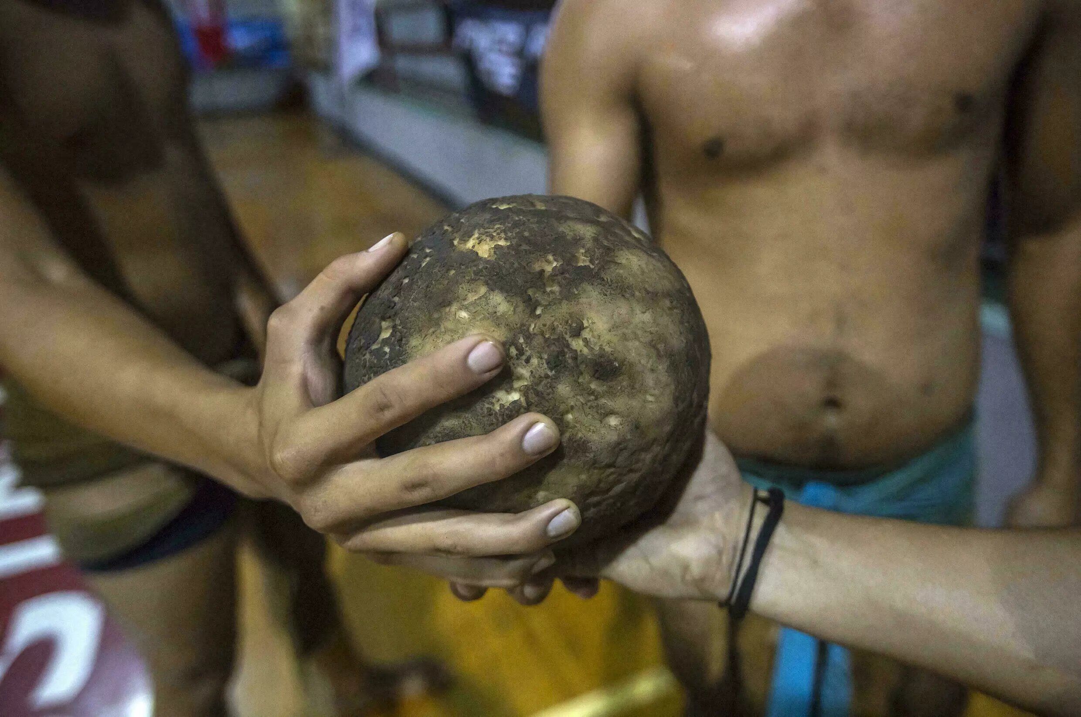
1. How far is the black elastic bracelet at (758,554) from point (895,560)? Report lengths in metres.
~0.056 m
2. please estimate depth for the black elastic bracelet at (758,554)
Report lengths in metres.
~0.338 m
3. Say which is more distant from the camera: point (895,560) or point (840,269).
point (840,269)
